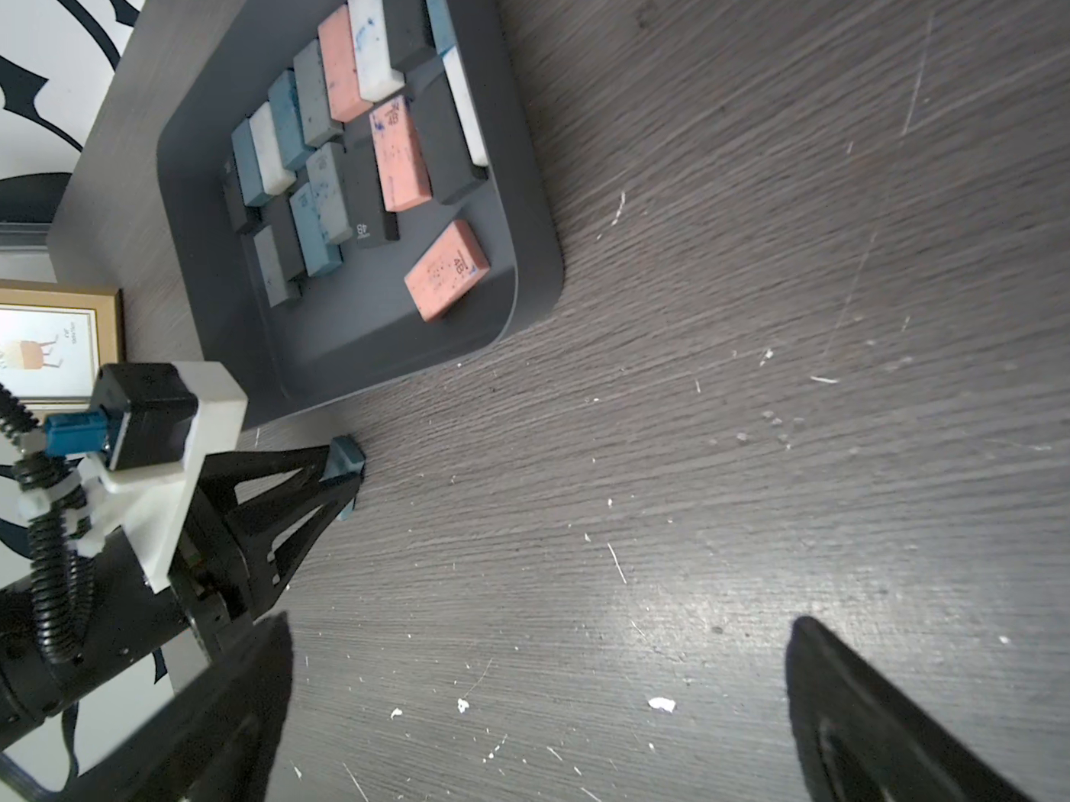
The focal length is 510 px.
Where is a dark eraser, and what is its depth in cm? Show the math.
Position in the image: (459, 177)
Edge pixels: (421, 91), (464, 197)
Size in the image = √((464 - 421)² + (197 - 91)²) = 114 px
True size ≈ 5.0 cm
Depth = focal length · true size / size in the image = 510 · 5.0 / 114 = 22.4 cm
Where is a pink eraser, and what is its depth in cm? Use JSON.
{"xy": [448, 269], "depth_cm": 23.9}
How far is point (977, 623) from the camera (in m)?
0.149
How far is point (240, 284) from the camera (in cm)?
36.5
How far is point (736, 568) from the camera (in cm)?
18.9
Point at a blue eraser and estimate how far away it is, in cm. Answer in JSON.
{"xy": [280, 94], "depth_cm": 29.8}
